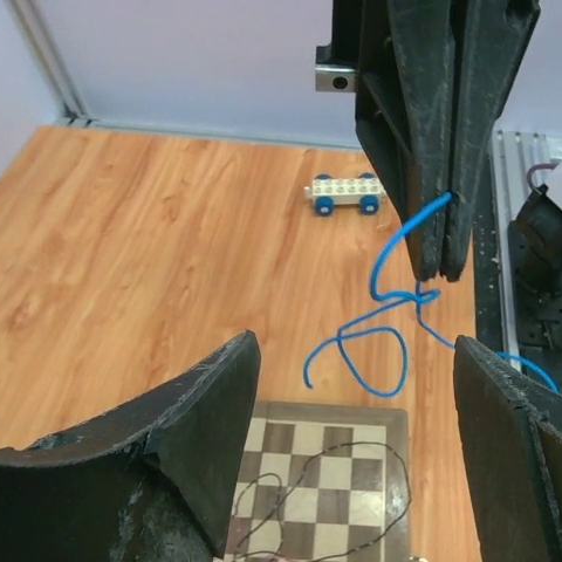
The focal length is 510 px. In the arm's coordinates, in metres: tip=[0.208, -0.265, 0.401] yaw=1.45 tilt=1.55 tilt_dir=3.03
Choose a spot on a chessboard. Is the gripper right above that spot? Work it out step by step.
Chessboard: pixel (322, 491)
Where the gripper would land: below the picture
Gap right in the picture ~ -0.037 m
Gap up in the picture ~ 0.061 m
Picture right, in the arm's axes = (cos(yaw), sin(yaw)) = (cos(1.45), sin(1.45)) = (0.121, 0.993)
Picture up, in the arm's axes = (-sin(yaw), cos(yaw)) = (-0.993, 0.121)
Move = gap right * picture right + gap up * picture up = -0.037 * (0.121, 0.993) + 0.061 * (-0.993, 0.121) = (-0.065, -0.029) m
New position = tip + move = (0.208, -0.265) + (-0.065, -0.029) = (0.143, -0.294) m
Length of the move = sqrt((-0.065)**2 + (-0.029)**2) = 0.071 m
Lined up (within 0.02 m)? 0.071 >= 0.02, so no
